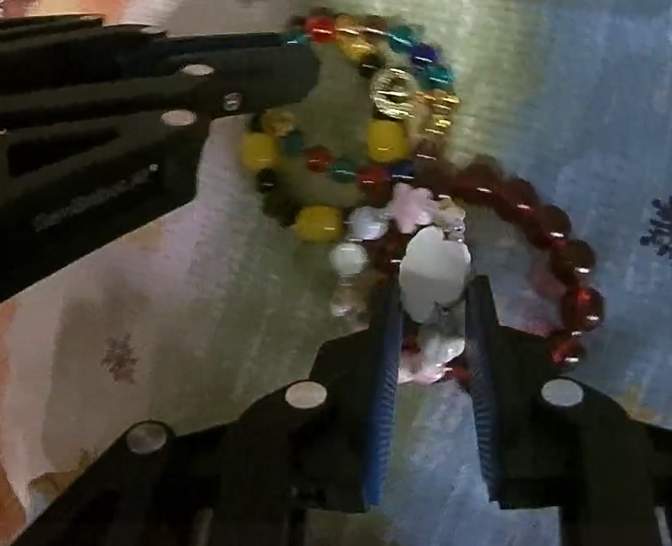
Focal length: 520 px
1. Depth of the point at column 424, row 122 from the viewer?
0.16 meters
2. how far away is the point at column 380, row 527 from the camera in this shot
0.16 meters
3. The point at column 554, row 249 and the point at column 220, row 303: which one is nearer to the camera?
the point at column 554, row 249
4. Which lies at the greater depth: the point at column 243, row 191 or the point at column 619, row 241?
the point at column 243, row 191
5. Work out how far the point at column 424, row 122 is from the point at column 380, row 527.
0.14 meters
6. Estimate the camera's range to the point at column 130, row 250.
0.22 meters
